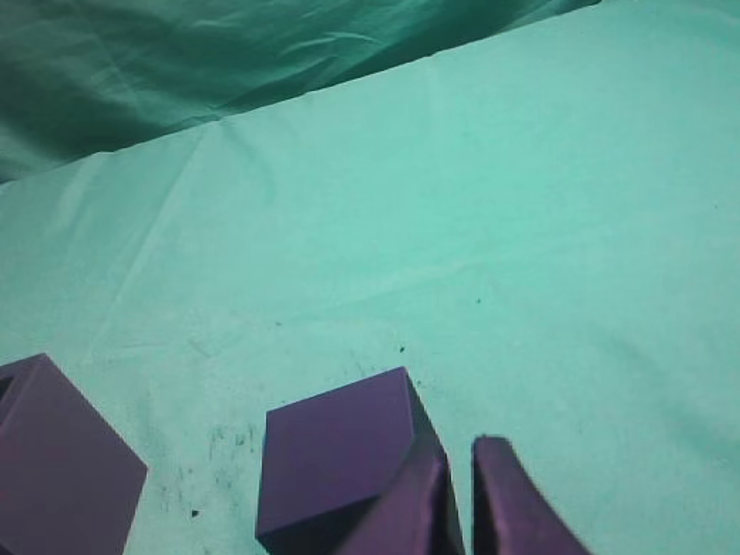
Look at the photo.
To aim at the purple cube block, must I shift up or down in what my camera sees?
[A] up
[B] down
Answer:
B
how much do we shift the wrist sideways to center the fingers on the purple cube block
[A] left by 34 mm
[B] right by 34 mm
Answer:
A
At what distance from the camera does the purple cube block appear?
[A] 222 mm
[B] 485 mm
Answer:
A
